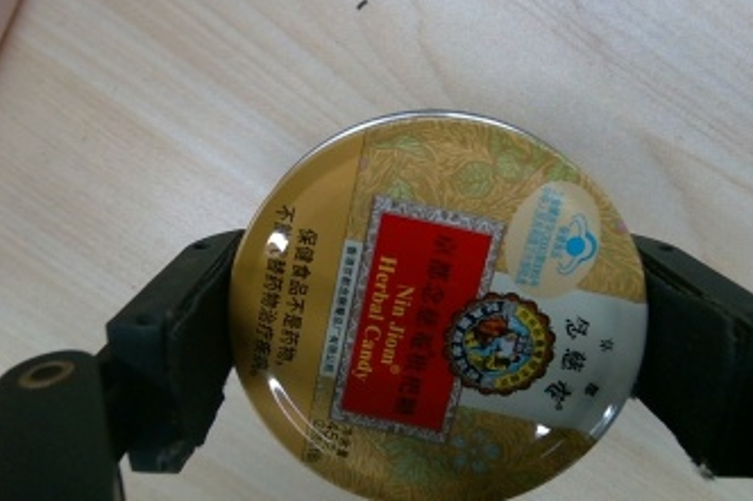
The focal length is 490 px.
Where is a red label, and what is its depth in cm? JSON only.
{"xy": [429, 257], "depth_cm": 6.9}
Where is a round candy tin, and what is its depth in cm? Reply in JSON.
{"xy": [438, 311], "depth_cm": 7.1}
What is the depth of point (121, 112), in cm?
13.5
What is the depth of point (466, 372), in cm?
7.3
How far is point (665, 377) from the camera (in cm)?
7.4
